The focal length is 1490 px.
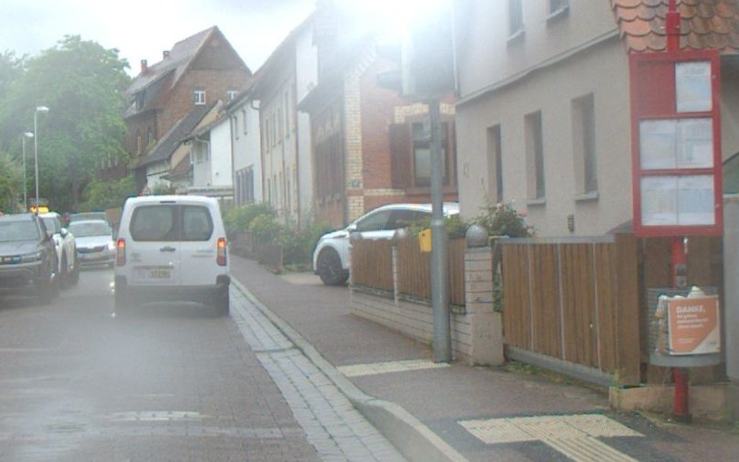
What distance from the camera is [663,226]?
935 cm

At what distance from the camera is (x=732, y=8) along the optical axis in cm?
1384

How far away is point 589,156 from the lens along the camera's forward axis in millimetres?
16221

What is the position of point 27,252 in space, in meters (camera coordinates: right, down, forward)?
(-6.15, 0.37, 26.47)

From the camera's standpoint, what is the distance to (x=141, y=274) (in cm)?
2207

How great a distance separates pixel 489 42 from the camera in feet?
66.6

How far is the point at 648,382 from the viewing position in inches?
379

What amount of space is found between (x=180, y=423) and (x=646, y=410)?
3.34 metres

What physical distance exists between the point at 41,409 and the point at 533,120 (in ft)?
27.4

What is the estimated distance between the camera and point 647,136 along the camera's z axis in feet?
30.6

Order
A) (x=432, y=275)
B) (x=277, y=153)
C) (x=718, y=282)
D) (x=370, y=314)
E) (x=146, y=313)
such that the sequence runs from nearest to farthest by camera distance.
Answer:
(x=718, y=282)
(x=432, y=275)
(x=370, y=314)
(x=146, y=313)
(x=277, y=153)

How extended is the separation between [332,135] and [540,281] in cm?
2872

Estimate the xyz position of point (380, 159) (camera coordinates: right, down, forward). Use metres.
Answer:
(0.27, -1.70, 37.56)

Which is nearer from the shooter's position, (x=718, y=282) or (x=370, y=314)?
(x=718, y=282)

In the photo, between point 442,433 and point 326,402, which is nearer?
point 442,433

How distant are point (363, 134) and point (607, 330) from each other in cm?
2696

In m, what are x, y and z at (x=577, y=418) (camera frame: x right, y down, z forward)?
(1.25, 1.08, 9.32)

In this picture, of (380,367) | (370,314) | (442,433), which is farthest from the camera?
(370,314)

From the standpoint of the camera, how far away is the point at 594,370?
11.2 m

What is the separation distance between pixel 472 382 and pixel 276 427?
1.93 metres

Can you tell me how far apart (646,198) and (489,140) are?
35.8 feet

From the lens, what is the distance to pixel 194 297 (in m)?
22.0
